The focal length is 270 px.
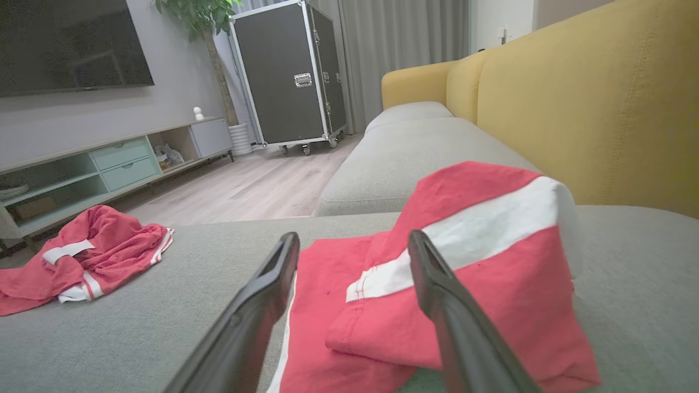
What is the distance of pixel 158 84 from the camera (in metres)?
2.458

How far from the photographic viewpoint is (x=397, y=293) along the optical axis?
20.9 cm

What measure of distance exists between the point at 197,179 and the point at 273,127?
870 millimetres

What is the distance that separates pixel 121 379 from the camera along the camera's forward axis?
0.223m

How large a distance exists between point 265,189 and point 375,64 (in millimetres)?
2265

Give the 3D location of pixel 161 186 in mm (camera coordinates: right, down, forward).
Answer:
(-1744, -298, 2475)

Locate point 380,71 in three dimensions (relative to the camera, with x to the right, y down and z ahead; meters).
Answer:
(0.366, -1.773, 3.228)

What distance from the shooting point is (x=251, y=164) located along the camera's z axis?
275.9cm

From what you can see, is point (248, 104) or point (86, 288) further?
point (248, 104)

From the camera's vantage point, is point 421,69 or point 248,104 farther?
point 248,104

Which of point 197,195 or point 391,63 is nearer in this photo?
point 197,195

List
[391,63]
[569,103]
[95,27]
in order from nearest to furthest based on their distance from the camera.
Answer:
[569,103], [95,27], [391,63]

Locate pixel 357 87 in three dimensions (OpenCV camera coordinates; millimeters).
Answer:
(93, -1643, 3360)

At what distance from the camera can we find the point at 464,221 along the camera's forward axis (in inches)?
7.72

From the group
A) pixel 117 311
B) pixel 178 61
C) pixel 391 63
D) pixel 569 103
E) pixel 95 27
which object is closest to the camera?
pixel 117 311

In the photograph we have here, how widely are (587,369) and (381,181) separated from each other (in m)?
0.547

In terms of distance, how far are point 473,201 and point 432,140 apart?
80.1cm

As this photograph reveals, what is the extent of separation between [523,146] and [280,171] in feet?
6.310

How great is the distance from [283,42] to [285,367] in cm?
273.1

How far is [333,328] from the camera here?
198 millimetres

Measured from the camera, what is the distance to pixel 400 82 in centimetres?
253.7

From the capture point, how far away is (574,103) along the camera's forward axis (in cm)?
54.7

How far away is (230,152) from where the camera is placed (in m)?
3.022
